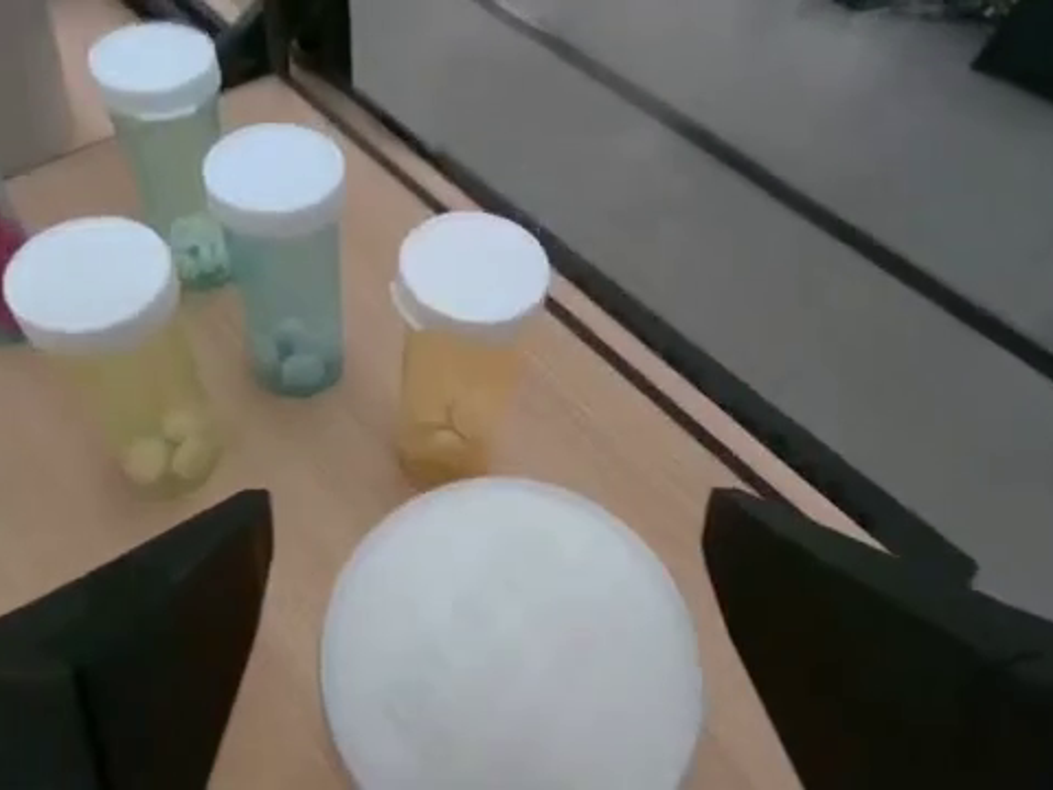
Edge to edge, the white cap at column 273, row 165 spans 2.6 centimeters.
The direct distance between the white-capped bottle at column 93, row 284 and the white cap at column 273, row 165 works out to 4.0 centimeters.
